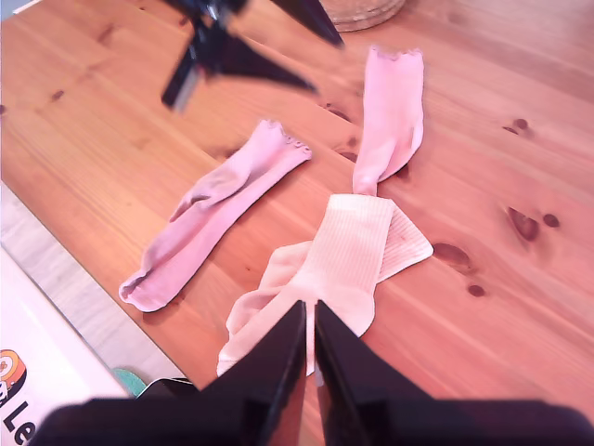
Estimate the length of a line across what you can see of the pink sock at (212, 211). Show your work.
Physical span ≈ 24.3 cm
Opposite edges: (125, 301), (286, 136)
Span in the image = √((286 - 125)² + (301 - 136)²) = 231 px
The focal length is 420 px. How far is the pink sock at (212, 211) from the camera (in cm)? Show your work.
Distance from the camera = focal length · physical span / span in the image = 420 · 24.3 / 231 = 44.2 cm
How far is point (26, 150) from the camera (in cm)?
52.2
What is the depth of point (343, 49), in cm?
57.5
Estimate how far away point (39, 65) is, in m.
0.62
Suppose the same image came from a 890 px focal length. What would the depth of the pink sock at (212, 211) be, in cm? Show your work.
Distance from the camera = focal length · physical span / span in the image = 890 · 24.3 / 231 = 93.6 cm
